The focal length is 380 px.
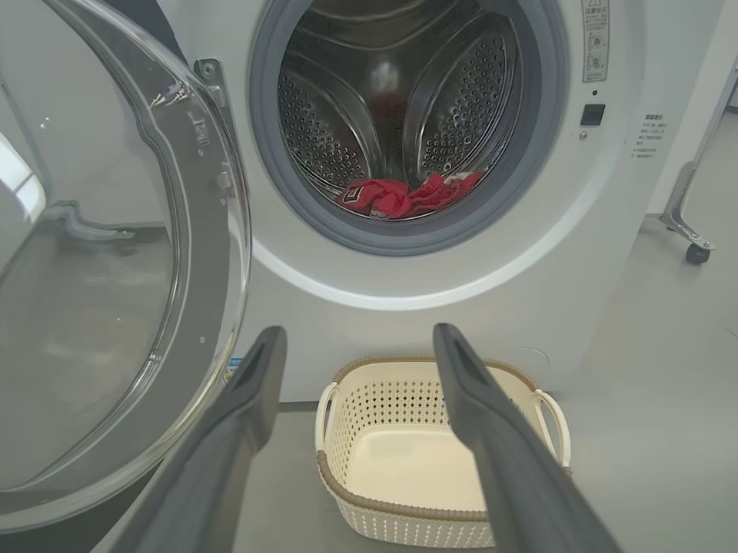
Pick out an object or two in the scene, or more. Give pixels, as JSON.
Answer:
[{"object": "drum", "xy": [469, 99]}]

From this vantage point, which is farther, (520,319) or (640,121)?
(520,319)

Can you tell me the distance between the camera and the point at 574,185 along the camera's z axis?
416 mm

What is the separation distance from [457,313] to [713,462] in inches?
16.89

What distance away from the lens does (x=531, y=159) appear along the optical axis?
39.7 cm

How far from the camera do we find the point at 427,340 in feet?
1.69

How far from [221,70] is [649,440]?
728 mm

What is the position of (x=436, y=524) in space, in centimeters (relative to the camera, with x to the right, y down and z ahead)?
(5.9, 21.9, 33.6)

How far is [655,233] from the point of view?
1.09 metres

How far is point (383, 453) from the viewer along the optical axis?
53.7 centimetres

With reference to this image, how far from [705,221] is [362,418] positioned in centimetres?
126.9

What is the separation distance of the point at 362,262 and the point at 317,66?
38.1 cm

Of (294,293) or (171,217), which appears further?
(294,293)

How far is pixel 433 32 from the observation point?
54.8cm

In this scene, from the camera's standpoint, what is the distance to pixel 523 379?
48.4cm

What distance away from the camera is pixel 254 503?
48.0 centimetres

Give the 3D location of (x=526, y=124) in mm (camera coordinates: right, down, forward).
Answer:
(161, -156, 391)
